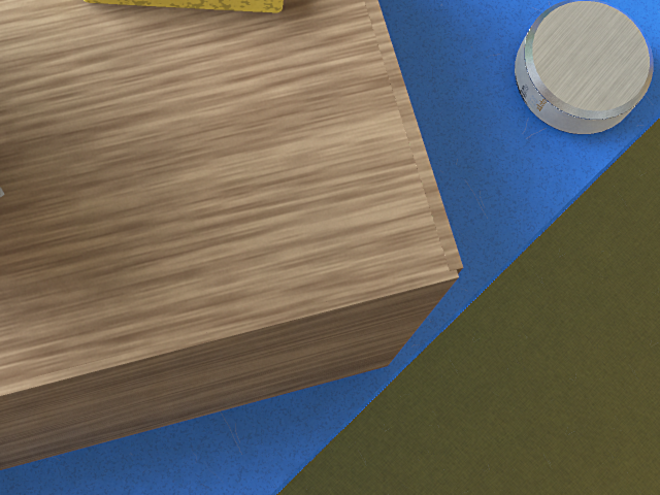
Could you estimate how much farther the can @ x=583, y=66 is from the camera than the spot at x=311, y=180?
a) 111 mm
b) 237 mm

b

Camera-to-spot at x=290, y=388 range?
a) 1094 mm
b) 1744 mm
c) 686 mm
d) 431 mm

c

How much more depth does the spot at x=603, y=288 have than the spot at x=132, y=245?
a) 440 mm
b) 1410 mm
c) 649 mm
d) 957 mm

d

